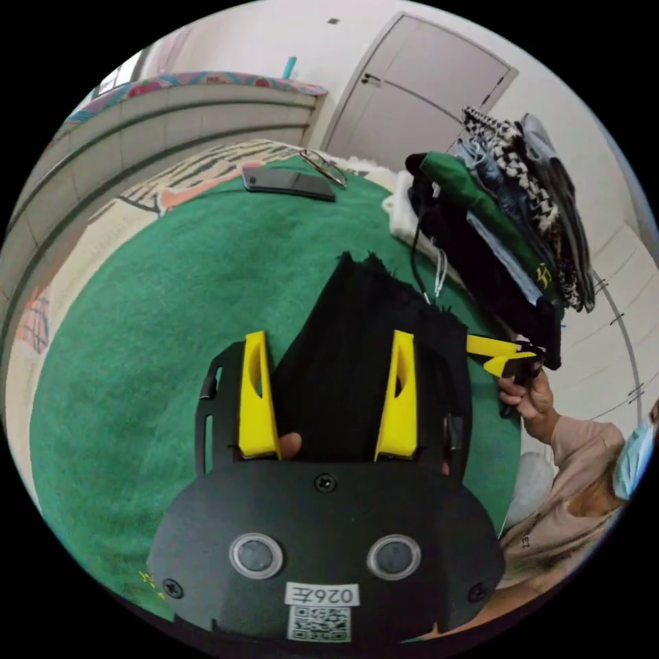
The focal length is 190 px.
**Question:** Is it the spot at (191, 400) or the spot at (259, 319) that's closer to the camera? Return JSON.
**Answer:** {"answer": "spot at (191, 400)"}

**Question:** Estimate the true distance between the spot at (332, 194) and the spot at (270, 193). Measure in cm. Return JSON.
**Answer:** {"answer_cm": 11.3}

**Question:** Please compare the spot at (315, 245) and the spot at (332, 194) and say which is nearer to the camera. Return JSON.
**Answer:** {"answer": "spot at (315, 245)"}

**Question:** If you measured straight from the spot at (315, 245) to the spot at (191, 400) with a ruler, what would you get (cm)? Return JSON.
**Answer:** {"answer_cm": 21.3}

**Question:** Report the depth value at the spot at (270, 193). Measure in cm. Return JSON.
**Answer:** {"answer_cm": 24.0}

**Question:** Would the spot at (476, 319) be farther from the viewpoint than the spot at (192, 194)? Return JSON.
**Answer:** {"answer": true}

